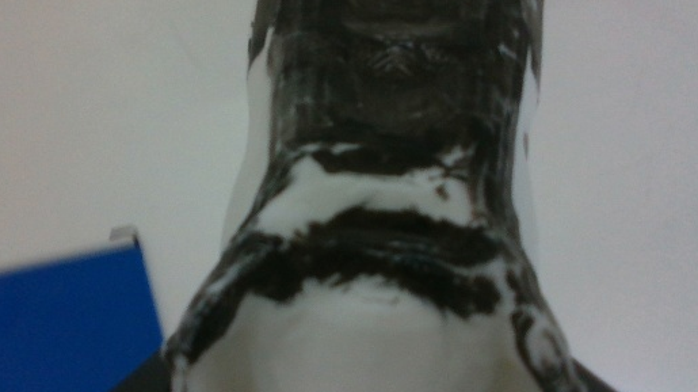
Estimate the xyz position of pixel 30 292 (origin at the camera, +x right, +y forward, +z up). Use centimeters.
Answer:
(-12.1, 22.9, -3.7)

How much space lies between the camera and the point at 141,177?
0.764 ft

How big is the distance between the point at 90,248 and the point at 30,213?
0.026 m

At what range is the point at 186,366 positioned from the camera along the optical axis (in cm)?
8.9

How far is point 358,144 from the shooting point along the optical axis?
3.71 inches

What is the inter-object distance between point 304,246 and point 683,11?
0.239 m

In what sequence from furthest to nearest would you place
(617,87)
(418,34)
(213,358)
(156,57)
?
(617,87), (156,57), (418,34), (213,358)

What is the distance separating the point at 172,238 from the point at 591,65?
18.1cm

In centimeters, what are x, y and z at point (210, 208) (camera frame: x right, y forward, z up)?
(-5.4, 23.7, -0.5)

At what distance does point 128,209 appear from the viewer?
0.764 feet

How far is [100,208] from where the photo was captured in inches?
9.12

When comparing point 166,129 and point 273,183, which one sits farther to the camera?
point 166,129

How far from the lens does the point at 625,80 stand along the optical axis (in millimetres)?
255

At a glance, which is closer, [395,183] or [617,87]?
[395,183]

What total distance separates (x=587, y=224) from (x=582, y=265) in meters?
0.017

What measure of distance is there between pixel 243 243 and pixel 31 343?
185mm

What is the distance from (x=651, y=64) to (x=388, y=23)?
7.55 inches

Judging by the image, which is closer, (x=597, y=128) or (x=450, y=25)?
(x=450, y=25)

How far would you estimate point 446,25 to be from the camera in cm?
10.9

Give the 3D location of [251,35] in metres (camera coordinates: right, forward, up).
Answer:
(-0.038, 0.234, 0.062)

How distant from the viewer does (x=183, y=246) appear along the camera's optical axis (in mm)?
237

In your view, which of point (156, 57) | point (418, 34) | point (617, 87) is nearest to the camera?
point (418, 34)

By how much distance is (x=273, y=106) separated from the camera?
0.104 meters
